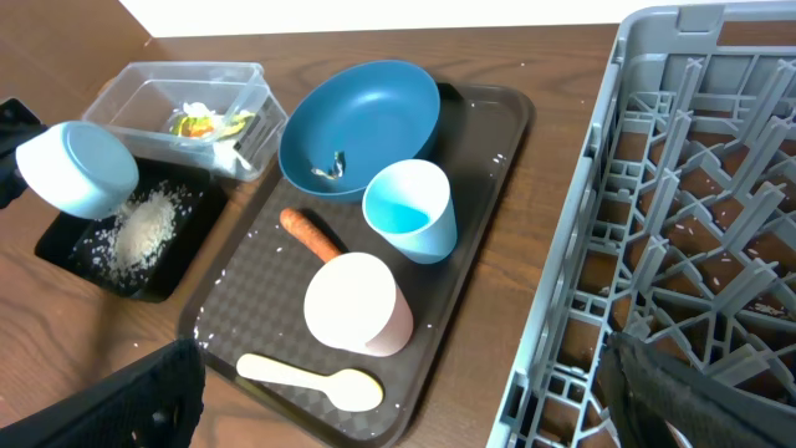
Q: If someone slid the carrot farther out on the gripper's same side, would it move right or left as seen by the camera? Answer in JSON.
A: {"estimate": "left"}
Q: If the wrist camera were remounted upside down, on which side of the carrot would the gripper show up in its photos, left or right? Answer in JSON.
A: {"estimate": "left"}
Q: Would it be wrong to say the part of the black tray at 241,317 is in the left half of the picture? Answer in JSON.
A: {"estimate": "no"}
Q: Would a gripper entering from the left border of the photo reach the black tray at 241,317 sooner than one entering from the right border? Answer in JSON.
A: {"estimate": "yes"}
